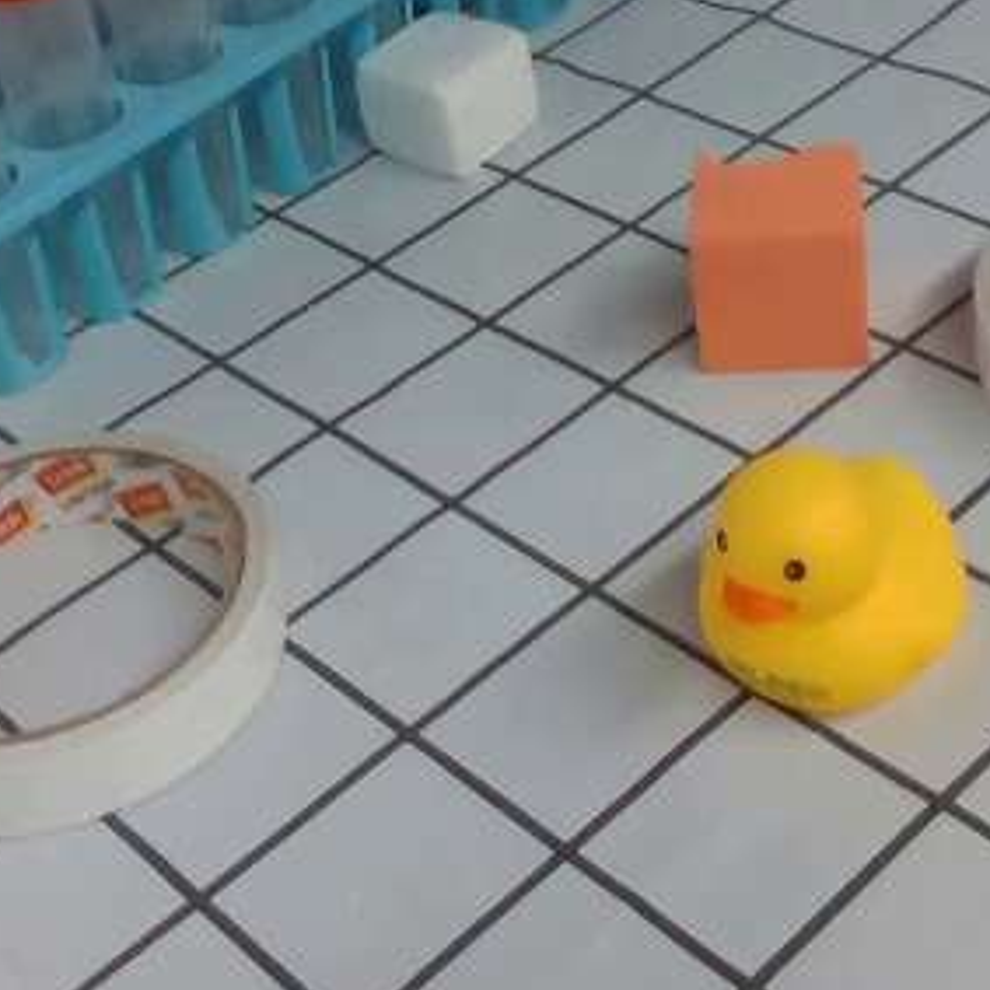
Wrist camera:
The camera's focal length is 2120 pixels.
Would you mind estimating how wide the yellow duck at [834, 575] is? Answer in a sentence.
Width-wise, the yellow duck at [834, 575] comes in at 0.050 m.
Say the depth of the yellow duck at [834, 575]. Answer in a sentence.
From where the picture was taken, the yellow duck at [834, 575] is about 0.376 m away.
